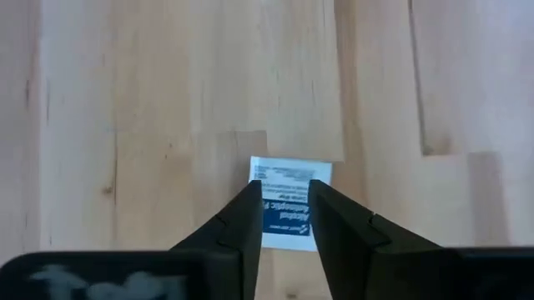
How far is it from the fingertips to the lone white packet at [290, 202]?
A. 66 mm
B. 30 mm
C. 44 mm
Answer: C.
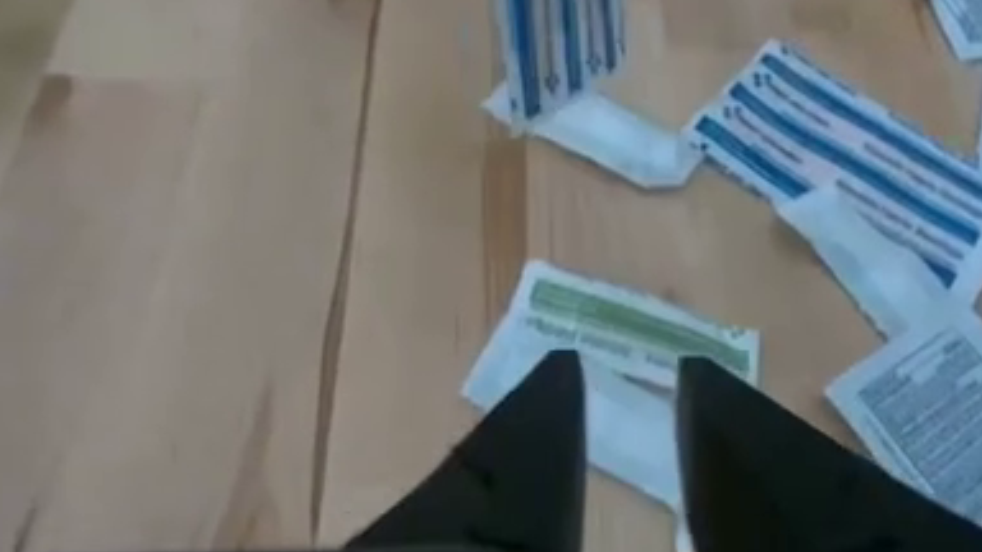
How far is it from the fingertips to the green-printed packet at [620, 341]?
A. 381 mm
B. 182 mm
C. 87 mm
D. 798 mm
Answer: C.
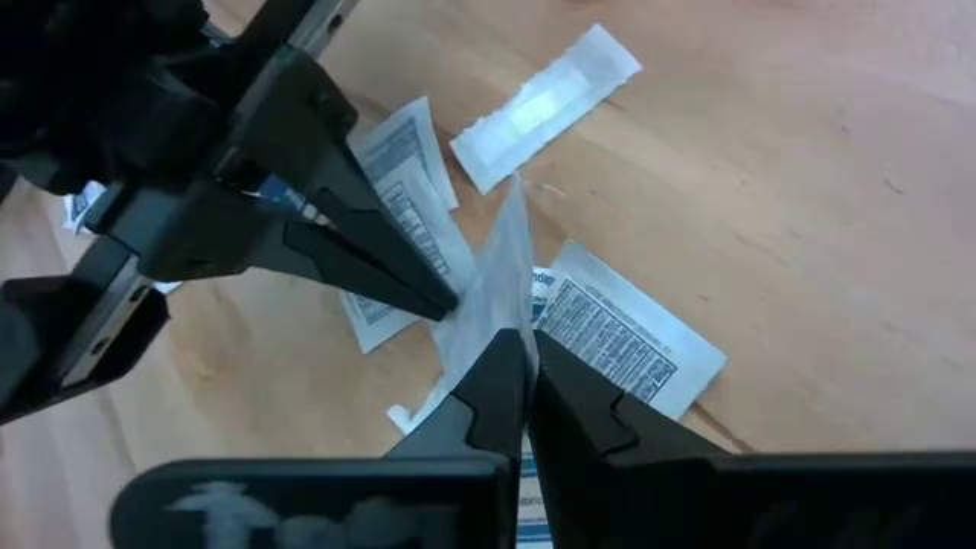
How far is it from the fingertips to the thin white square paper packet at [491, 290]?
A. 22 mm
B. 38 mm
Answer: B.
